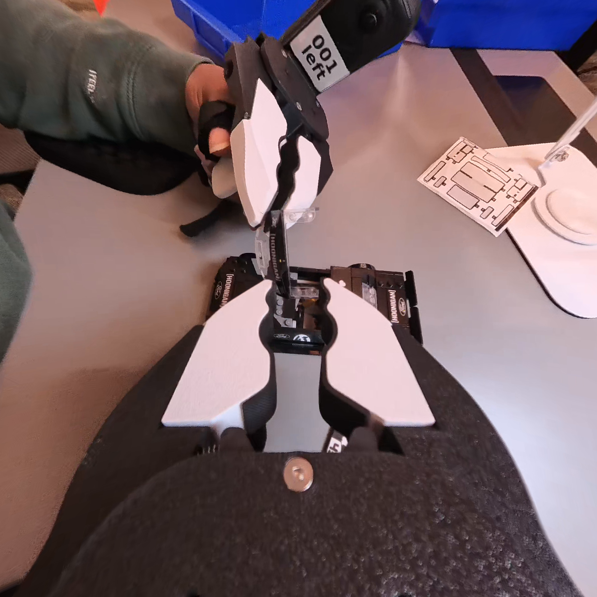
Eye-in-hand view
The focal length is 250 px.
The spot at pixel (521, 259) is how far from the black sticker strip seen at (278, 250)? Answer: It's about 27.2 cm.
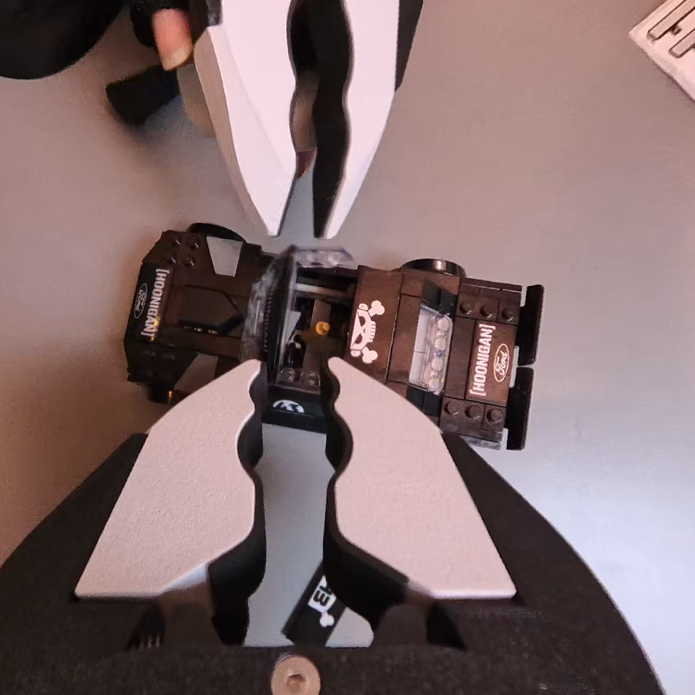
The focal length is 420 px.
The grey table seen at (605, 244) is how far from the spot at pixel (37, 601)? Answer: It's about 24.0 cm.
